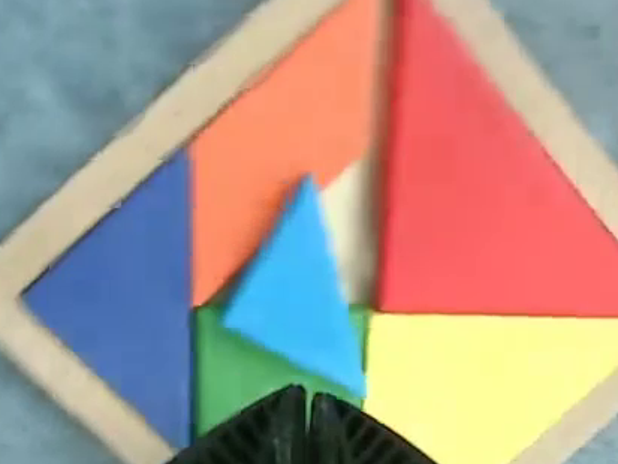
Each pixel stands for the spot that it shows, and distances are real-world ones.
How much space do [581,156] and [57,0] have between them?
11.4 centimetres

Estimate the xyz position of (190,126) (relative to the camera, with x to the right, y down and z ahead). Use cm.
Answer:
(-2.4, -2.2, 14.4)

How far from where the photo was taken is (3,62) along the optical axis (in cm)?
14.6

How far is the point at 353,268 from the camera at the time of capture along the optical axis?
5.89 inches

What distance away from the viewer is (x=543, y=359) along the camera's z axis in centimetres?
15.1

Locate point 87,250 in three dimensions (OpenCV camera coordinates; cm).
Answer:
(-4.5, 0.4, 14.2)

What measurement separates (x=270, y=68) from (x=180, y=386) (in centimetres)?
7.0

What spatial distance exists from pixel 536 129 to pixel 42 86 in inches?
4.11

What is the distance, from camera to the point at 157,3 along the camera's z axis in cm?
14.6

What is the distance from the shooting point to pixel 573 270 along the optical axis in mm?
149

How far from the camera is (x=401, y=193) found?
0.144 meters

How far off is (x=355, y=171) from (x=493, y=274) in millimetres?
38

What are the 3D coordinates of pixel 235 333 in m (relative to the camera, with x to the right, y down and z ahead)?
(-0.016, 0.021, 0.143)

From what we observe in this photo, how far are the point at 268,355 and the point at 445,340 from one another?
40mm

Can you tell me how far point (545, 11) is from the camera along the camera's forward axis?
152 mm

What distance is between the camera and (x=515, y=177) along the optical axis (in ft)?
0.477

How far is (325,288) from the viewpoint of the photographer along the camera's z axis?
0.470 feet

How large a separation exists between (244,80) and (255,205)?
0.085 feet
